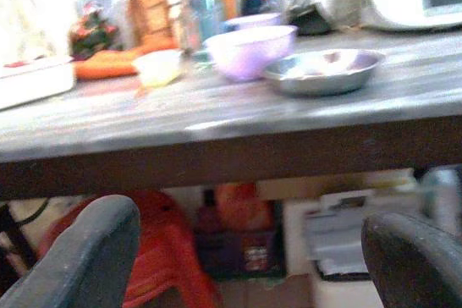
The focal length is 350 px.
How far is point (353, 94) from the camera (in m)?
0.421
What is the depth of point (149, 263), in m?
0.687
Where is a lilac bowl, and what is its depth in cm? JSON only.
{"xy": [244, 52], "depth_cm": 50.8}
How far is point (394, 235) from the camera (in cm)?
8.6
